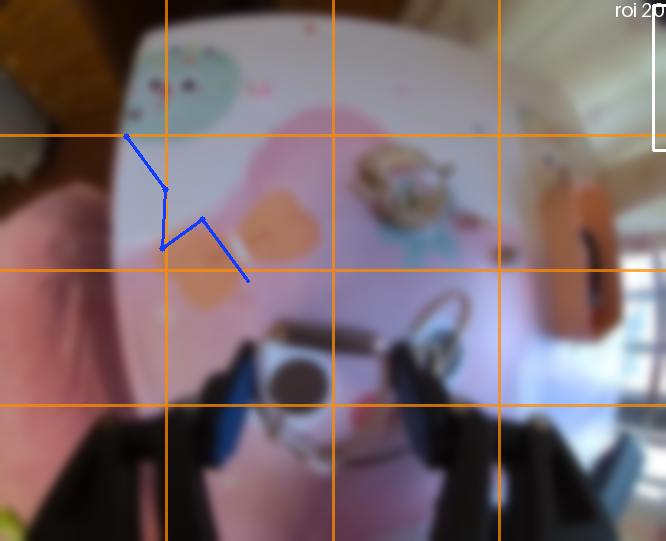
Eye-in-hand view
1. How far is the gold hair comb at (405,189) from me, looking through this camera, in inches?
8.6
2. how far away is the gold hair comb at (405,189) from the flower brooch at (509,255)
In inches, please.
4.5
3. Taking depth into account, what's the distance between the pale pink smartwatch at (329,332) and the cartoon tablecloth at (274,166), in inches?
5.4
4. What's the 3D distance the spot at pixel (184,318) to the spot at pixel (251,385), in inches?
3.9
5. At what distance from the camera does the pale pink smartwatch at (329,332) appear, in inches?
4.2
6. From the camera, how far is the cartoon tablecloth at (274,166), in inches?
7.7
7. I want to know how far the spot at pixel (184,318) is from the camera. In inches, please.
6.8
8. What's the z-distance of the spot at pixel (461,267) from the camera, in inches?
8.8
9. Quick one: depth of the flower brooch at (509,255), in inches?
9.1
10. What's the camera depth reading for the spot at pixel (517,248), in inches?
8.9
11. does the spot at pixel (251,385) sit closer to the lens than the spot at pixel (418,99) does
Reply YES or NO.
YES
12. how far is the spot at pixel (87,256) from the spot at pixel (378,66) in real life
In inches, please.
17.3
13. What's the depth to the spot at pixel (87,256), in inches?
12.2
